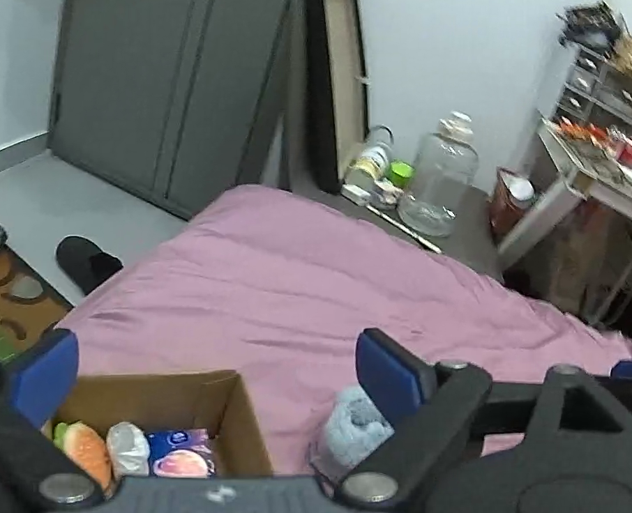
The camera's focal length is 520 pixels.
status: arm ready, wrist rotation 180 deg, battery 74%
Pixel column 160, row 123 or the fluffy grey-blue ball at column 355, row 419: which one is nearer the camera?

the fluffy grey-blue ball at column 355, row 419

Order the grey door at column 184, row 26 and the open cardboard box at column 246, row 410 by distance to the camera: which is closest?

the open cardboard box

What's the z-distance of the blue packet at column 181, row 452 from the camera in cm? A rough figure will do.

~40 centimeters

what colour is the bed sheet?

pink

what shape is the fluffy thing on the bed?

roughly round, like a ball

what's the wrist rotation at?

180 deg

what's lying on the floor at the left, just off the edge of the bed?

a black slipper

